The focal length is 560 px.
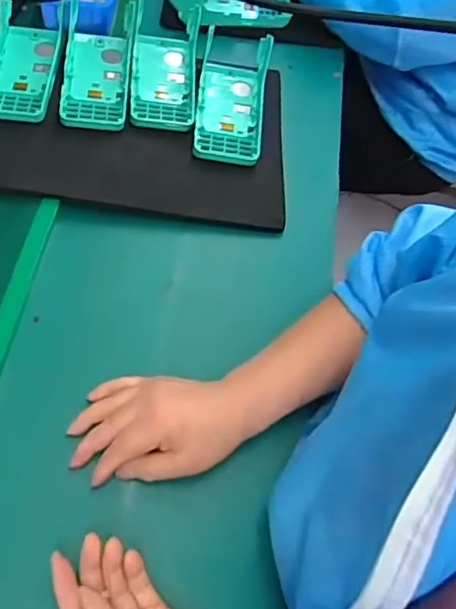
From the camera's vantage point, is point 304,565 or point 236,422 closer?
point 304,565

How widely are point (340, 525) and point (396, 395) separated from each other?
3.52 inches

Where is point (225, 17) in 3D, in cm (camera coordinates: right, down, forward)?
(-0.5, -38.9, 72.7)

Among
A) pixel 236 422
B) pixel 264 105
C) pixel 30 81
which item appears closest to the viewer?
pixel 236 422

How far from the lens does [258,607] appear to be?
473 mm

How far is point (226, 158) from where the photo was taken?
2.026ft

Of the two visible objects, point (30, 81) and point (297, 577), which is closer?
point (297, 577)

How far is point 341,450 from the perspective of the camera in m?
0.381

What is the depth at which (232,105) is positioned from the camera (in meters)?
0.662

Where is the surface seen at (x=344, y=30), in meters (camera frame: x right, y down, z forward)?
(0.151, -0.371, 0.752)

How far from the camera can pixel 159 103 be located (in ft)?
2.071

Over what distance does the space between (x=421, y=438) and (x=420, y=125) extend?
0.732m

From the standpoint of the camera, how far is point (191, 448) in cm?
45.2

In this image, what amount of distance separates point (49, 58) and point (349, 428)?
53.1 centimetres

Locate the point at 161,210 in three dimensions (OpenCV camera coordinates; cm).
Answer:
(-7.3, -10.2, 58.3)

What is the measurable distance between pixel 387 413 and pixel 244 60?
528 millimetres

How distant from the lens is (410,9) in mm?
730

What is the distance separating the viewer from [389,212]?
1.418m

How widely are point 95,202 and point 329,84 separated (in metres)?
0.385

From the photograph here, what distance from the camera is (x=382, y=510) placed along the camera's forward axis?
332 millimetres

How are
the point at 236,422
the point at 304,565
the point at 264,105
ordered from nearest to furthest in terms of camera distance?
the point at 304,565, the point at 236,422, the point at 264,105

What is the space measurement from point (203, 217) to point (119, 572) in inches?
13.14
